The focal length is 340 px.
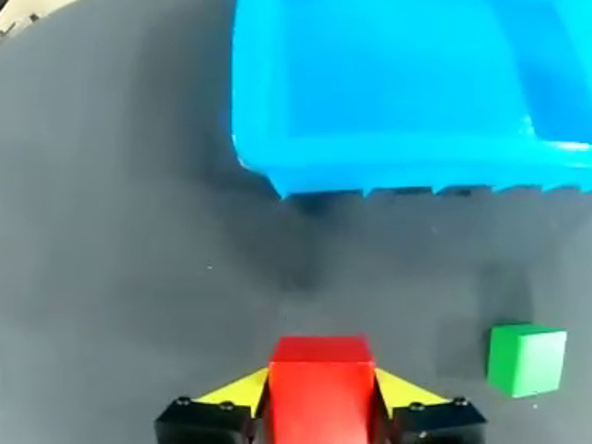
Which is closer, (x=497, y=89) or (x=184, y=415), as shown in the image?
(x=184, y=415)

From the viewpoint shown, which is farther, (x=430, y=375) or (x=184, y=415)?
(x=430, y=375)

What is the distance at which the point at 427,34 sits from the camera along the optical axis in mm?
161

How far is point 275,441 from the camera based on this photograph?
9.5 cm

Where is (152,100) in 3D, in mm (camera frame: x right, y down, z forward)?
(-82, -70, 172)

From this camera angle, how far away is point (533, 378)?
110mm

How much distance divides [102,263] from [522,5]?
0.314 m

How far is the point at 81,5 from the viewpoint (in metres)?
0.195

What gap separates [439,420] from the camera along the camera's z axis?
0.224 feet

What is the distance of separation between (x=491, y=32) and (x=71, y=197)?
0.270 metres

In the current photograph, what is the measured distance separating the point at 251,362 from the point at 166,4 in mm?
228

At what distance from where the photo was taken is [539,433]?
12.9 centimetres

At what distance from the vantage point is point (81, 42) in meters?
0.187

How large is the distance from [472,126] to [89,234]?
0.696 feet

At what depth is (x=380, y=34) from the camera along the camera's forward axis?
16.1 centimetres

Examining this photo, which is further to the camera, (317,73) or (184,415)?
(317,73)

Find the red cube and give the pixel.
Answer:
[320, 398]

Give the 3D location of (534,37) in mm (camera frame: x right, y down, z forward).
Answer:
(155, -128, 159)
